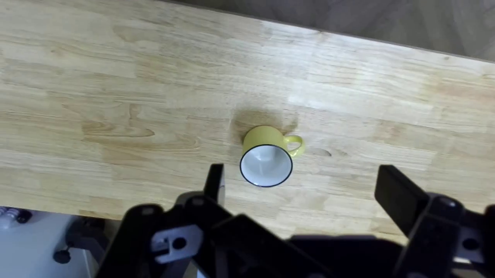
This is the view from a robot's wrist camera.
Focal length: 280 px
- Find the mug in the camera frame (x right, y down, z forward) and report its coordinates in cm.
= (3.4, 5.0, 56.5)
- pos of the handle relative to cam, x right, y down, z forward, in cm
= (8.0, -0.2, 55.4)
